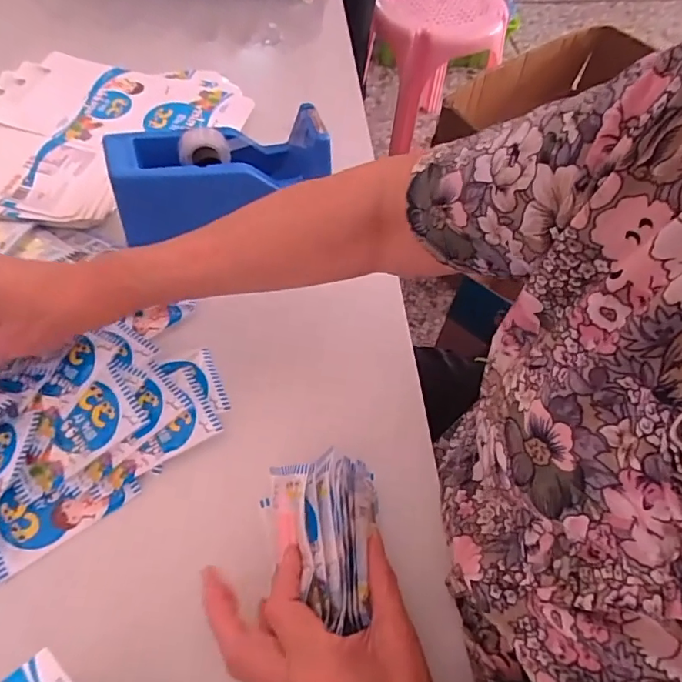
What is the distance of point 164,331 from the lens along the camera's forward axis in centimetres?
45.0

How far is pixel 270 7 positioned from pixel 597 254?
2.288ft

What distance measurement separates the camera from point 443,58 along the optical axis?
1173 millimetres

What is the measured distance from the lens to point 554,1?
6.965 feet

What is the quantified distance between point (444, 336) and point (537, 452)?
0.576m

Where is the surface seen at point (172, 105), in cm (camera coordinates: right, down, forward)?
(-19.4, -27.1, 58.3)

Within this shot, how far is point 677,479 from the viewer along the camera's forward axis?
0.588 ft

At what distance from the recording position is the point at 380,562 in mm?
329

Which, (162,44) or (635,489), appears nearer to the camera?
(635,489)

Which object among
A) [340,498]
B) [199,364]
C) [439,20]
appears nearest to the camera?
[340,498]

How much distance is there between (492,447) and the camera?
12.16 inches

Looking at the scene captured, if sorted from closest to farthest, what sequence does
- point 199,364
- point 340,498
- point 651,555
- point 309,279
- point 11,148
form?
point 651,555 → point 340,498 → point 309,279 → point 199,364 → point 11,148

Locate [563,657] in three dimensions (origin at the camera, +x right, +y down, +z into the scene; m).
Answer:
(0.102, 0.145, 0.232)

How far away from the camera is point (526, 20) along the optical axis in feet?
6.597

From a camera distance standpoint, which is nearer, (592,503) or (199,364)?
(592,503)

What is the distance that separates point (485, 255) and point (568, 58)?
3.750ft

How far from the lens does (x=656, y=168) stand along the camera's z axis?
213mm

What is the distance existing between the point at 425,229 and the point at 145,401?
248mm

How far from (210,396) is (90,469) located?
0.333 ft

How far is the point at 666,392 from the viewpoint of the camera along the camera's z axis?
20.4 cm

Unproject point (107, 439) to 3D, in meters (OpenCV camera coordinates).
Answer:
(-0.174, 0.073, 0.378)

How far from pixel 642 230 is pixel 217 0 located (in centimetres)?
78.4

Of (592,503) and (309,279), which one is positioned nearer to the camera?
(592,503)
